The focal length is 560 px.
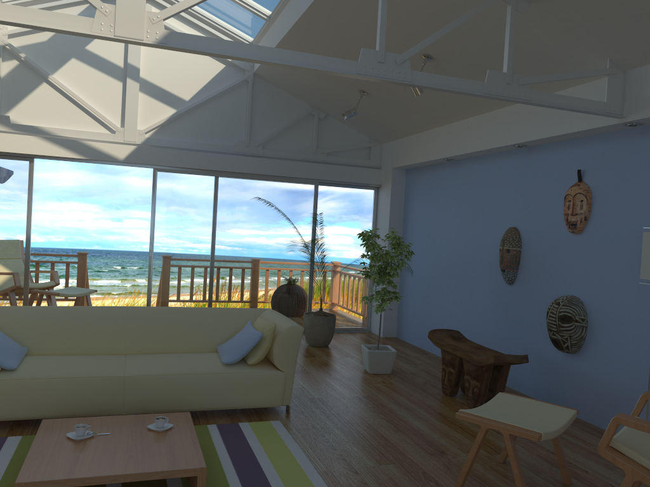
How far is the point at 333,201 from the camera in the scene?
747 centimetres

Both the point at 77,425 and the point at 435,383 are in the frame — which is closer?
the point at 77,425

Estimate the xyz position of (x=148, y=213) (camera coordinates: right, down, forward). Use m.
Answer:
(-4.07, -0.69, 12.95)

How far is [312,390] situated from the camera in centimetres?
472

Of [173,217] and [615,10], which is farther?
[173,217]

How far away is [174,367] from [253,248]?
3.34m

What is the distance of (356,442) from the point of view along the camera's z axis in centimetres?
361

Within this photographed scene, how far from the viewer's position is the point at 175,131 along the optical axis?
22.1ft

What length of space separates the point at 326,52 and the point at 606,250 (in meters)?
3.15

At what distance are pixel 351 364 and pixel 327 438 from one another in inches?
82.6

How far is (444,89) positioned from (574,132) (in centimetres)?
149

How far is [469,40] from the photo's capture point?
14.1 feet

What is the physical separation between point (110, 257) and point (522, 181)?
10.1m

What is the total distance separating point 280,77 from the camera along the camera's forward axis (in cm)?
673

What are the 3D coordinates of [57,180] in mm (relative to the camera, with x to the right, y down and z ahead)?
(-5796, -1368, 12194)

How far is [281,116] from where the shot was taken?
23.5 feet

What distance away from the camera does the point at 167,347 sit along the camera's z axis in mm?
4351

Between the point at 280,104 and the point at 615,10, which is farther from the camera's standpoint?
the point at 280,104

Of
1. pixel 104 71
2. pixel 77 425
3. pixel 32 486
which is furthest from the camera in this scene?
pixel 104 71

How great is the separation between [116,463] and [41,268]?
1082 centimetres

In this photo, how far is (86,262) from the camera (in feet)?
27.2

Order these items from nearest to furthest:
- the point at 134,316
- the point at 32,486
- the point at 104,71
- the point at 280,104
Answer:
the point at 32,486 < the point at 134,316 < the point at 104,71 < the point at 280,104

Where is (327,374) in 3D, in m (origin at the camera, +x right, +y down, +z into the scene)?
(0.03, 1.23, 5.27)
